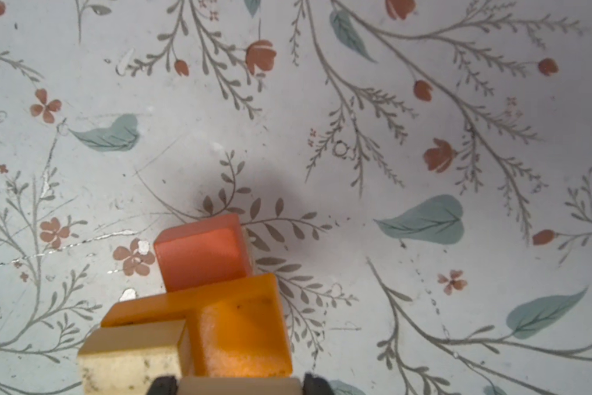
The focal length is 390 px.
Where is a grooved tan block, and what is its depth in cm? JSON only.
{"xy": [131, 369], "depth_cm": 10.9}
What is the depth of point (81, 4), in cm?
14.9
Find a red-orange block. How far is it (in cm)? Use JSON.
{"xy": [201, 254], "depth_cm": 13.3}
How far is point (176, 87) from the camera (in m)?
0.153
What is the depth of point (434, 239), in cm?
15.8
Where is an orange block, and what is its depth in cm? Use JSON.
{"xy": [243, 333], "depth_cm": 12.1}
